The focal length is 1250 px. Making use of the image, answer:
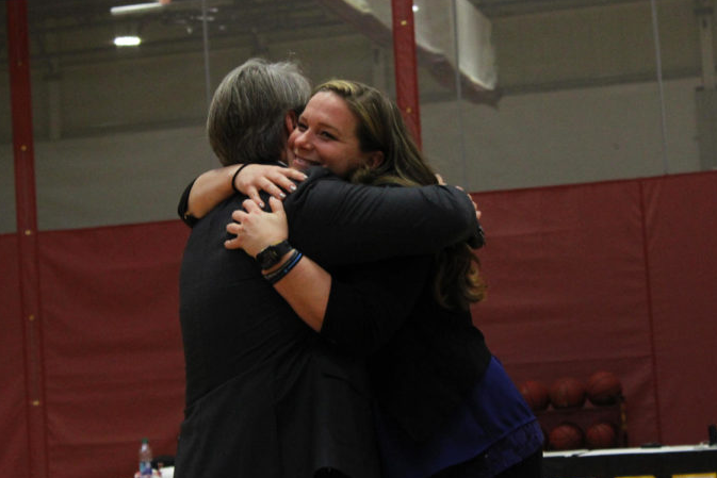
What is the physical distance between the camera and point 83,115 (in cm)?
895

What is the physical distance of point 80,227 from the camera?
8.88 m

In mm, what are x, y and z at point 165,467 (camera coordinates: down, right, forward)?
(1255, -1057, 6872)

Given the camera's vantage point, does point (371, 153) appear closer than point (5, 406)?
Yes

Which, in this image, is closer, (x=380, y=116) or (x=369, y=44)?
(x=380, y=116)

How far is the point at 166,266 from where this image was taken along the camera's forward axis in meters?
8.63

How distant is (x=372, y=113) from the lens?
242cm

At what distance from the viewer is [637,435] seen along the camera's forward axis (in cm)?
777

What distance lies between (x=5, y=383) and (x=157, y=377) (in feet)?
3.60

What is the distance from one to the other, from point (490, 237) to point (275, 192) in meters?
5.94

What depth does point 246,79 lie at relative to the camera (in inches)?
94.5

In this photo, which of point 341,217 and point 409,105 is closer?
point 341,217

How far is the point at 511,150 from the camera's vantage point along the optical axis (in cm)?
822

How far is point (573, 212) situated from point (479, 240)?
18.7 feet

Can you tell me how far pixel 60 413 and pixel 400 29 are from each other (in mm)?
3507

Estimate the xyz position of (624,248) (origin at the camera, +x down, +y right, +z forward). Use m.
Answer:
(0.06, 1.69, 7.98)

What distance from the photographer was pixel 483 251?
26.9 feet

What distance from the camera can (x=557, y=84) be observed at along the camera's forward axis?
26.9 feet

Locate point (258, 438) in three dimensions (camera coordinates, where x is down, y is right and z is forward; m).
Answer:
(0.35, -0.18, 2.21)

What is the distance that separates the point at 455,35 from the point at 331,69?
862mm

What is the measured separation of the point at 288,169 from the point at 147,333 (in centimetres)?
643
